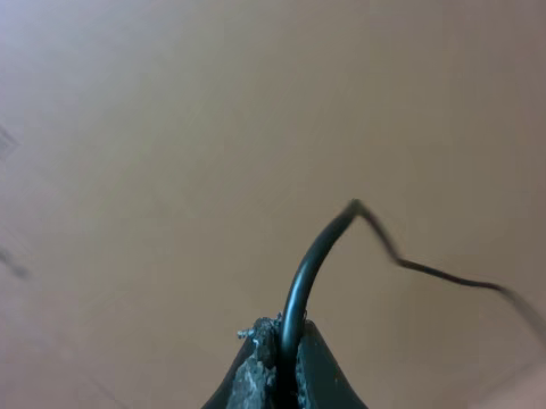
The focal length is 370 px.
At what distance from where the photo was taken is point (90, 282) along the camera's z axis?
0.400 m

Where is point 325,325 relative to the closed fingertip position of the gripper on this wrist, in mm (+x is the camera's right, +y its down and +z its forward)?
(59, 112, 348)

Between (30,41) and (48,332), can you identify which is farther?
(48,332)

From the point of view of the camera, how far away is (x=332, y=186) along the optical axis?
1.276ft

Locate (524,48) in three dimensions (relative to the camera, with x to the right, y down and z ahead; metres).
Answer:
(0.258, -0.160, 0.359)

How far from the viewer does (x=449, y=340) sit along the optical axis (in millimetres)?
467

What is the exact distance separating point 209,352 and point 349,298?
0.581 feet

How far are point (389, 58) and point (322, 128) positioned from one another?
0.308ft

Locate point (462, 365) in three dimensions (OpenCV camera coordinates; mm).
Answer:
(256, 217, 482)

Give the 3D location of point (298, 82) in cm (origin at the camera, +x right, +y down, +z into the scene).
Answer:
(2.5, -11.8, 35.3)

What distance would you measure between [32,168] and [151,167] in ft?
0.358

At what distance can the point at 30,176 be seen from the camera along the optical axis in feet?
1.185

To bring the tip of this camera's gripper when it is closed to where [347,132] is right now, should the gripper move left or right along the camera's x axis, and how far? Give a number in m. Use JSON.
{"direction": "right", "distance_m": 0.071}

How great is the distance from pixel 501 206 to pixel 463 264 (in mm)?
81

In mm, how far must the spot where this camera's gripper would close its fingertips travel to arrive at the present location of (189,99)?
300

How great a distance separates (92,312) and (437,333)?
412 mm

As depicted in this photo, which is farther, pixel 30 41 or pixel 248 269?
pixel 248 269

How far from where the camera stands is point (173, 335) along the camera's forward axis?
1.402ft

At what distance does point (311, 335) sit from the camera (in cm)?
7.9

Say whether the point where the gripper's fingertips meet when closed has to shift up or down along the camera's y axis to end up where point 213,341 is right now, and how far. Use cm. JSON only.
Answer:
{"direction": "down", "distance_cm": 12.5}

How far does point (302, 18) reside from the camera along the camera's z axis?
0.336 m

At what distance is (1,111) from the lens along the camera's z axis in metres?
0.342

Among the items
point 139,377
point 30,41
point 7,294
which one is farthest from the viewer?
point 139,377

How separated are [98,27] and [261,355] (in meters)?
0.348

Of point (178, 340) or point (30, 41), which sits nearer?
point (30, 41)

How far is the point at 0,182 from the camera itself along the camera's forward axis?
14.20 inches

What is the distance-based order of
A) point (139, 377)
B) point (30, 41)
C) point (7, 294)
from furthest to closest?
point (139, 377)
point (7, 294)
point (30, 41)
